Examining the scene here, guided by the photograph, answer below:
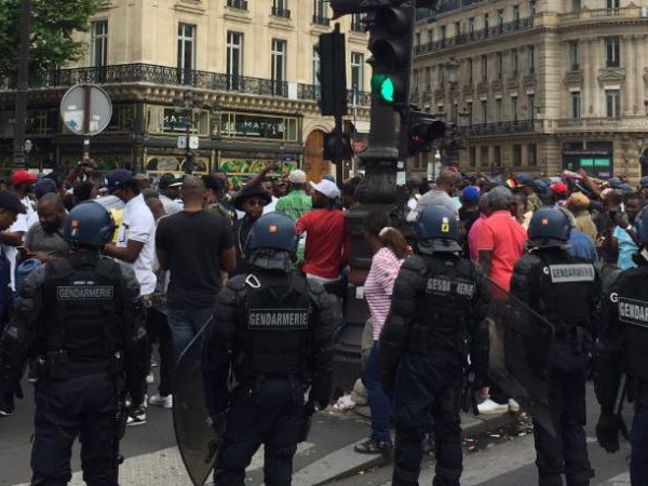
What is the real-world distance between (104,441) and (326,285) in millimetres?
3118

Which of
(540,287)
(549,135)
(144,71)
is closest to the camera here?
(540,287)

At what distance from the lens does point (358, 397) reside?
7.79 m

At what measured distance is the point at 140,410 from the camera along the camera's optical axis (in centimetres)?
564

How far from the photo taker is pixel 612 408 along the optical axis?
15.9 feet

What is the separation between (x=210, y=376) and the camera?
503 cm

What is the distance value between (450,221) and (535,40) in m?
58.3

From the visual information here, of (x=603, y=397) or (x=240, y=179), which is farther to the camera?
(x=240, y=179)

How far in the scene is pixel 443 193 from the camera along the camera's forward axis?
28.8 feet

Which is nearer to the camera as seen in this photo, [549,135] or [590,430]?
[590,430]

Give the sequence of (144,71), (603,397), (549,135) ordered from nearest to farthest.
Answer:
1. (603,397)
2. (144,71)
3. (549,135)

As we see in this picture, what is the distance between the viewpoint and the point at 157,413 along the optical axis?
764 cm

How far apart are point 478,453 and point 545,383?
4.73 feet

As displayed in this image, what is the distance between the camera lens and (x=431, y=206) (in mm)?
5474

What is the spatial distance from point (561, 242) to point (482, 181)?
8.75 m

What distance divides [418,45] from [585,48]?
17.8 m

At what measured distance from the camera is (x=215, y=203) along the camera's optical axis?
30.2 ft

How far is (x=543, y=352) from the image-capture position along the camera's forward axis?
18.1 feet

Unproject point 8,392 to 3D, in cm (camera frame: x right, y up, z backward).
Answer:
(-169, -80, -504)

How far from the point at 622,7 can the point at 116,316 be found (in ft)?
193

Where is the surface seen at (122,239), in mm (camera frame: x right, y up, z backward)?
(-1663, 31, -7796)

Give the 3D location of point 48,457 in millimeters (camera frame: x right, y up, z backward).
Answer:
(-1385, -1076, -4738)
